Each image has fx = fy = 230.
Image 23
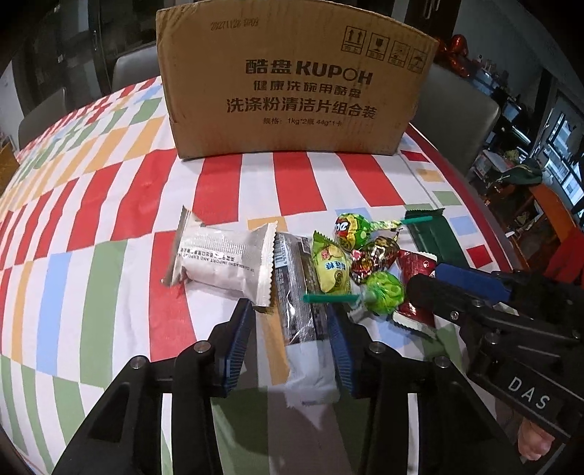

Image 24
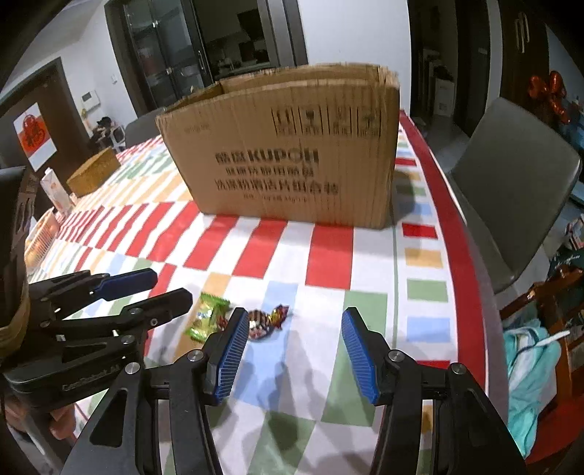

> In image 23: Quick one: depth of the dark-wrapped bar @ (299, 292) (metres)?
0.12 m
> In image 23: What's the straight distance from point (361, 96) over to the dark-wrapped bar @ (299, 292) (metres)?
0.17 m
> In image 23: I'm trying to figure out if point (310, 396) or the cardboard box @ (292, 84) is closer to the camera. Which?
point (310, 396)
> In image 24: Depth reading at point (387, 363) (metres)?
0.07 m
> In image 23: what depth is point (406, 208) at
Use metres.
0.18 m
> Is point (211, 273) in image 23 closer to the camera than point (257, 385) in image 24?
yes
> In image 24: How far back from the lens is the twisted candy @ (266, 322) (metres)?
0.17 m
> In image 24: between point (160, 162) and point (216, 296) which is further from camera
point (160, 162)
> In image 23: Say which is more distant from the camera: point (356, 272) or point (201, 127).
point (201, 127)
